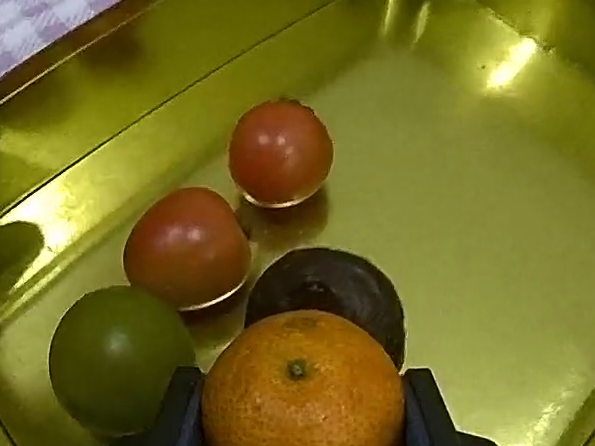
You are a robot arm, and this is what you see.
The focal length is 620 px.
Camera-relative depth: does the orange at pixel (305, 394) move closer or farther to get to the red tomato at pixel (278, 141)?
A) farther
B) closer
A
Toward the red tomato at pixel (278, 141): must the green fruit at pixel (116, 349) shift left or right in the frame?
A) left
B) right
B
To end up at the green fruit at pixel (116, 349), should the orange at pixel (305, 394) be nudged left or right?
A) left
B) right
A
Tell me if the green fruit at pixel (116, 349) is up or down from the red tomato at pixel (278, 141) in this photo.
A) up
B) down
B
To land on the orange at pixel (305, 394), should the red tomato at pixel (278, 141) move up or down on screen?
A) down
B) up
A
